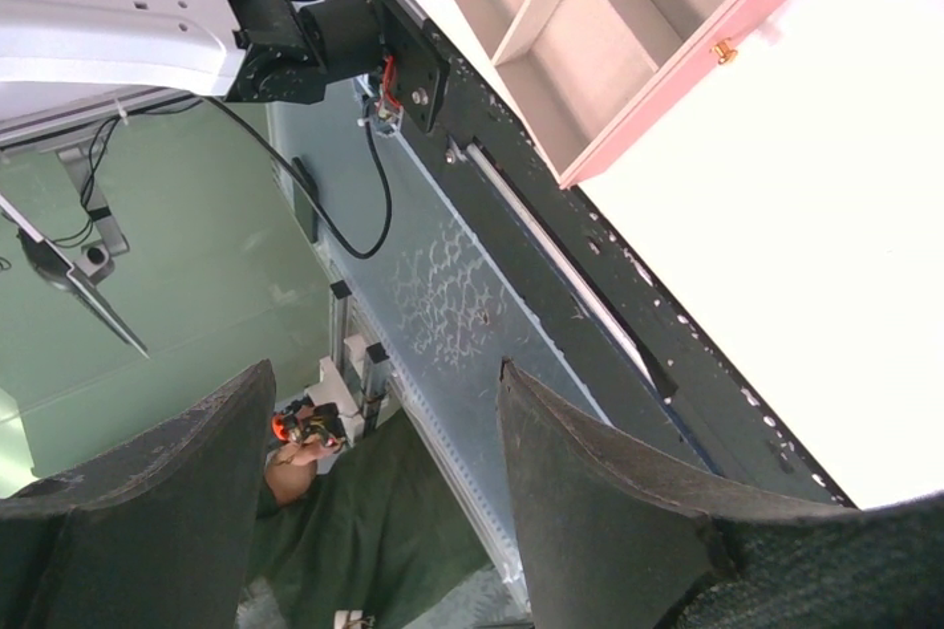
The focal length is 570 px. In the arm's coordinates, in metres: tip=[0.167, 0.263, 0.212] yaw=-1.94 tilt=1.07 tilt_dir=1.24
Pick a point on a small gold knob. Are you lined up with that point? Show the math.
Small gold knob: at (726, 55)
Where the gripper would land if lowered straight down: (871, 145)
Gap right in the image ≈ -0.058 m
Gap up in the image ≈ 0.011 m
Image right, in the arm's axes = (cos(yaw), sin(yaw)) = (cos(-1.94), sin(-1.94)) = (-0.361, -0.933)
Image up, in the arm's axes = (-sin(yaw), cos(yaw)) = (0.933, -0.361)
Move = gap right × image right + gap up × image up = -0.058 × (-0.361, -0.933) + 0.011 × (0.933, -0.361) = (0.031, 0.050) m
Goal = tip + move = (0.167, 0.263) + (0.031, 0.050) = (0.198, 0.313) m
Distance to move = √(0.031² + 0.050²) = 0.059 m
Lined up (within 0.02 m)? 0.059 ≥ 0.02, so no
